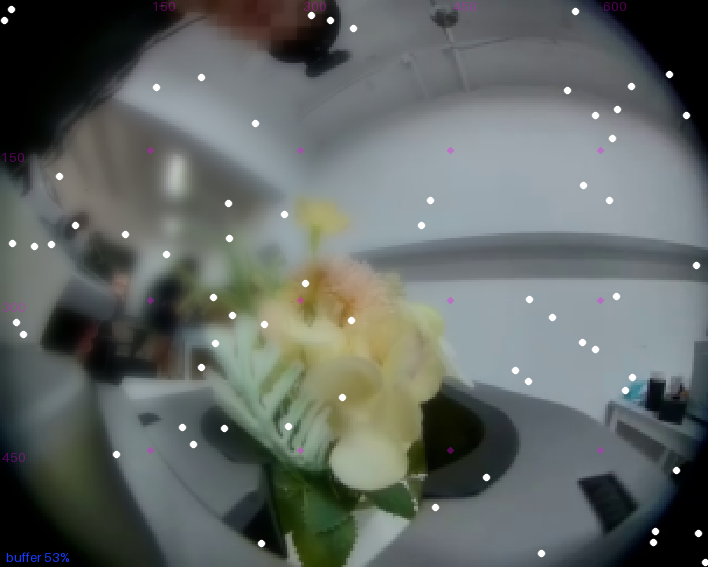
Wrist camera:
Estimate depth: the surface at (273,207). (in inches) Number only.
56.0
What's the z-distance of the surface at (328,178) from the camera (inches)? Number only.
52.5
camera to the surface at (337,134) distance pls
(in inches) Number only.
59.9
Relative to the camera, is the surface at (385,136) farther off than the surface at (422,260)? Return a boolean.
True
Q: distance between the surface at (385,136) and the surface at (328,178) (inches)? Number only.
24.0
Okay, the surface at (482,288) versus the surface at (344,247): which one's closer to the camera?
surface at (482,288)
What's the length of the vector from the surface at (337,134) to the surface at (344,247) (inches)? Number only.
62.9
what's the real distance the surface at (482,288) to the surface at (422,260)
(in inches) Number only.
13.1
